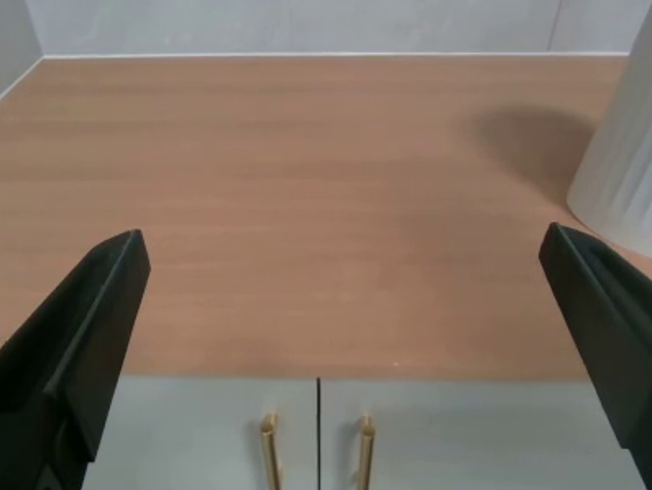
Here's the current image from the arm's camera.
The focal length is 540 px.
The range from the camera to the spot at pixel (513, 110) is 71.2cm.
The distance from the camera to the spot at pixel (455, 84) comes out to 78.0cm.
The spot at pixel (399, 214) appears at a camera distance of 53.0cm.
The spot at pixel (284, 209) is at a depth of 53.1cm.
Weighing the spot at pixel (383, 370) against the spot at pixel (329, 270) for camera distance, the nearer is the spot at pixel (383, 370).
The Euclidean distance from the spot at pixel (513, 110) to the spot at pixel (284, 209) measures 36.4cm.
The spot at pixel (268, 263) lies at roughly 46.9cm from the camera.
